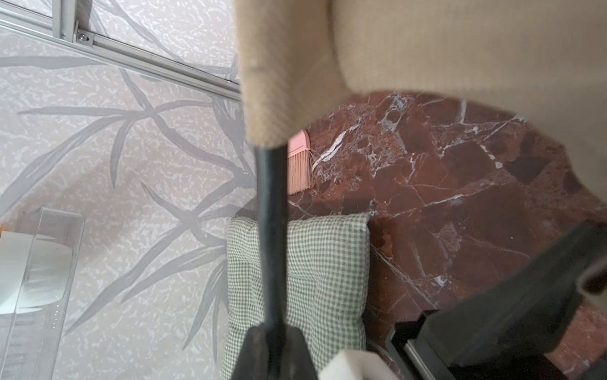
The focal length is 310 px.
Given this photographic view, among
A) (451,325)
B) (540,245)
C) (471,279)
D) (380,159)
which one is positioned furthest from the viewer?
(380,159)

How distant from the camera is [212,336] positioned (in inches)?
24.39

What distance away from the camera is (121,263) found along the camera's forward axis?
532mm

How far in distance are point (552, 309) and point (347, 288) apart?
240 mm

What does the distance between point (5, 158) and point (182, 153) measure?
28.8 cm

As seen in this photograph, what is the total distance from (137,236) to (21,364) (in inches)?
8.75

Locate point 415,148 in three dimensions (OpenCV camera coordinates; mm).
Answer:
(130, -47, 378)

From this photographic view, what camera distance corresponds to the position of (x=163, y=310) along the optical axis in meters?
0.57

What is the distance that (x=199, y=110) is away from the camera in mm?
661

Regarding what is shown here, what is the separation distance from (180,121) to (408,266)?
511 millimetres

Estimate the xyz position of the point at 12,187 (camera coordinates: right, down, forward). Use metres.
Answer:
(-0.464, -0.004, 0.444)

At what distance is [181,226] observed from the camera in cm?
60.6

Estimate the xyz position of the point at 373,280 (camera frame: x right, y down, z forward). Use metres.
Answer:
(0.084, 0.103, 0.406)

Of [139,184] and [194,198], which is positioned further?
[194,198]

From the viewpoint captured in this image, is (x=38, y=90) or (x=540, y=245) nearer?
(x=540, y=245)

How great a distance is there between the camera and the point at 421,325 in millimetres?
183

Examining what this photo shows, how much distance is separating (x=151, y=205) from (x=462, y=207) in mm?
517

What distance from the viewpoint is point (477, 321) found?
149 mm

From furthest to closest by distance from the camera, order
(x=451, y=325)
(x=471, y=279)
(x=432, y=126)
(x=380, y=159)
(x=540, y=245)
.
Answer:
1. (x=380, y=159)
2. (x=432, y=126)
3. (x=471, y=279)
4. (x=540, y=245)
5. (x=451, y=325)

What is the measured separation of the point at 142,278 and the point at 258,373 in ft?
1.86

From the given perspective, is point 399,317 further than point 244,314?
No

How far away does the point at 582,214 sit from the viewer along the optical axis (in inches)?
10.41

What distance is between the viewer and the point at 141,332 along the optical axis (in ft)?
1.77
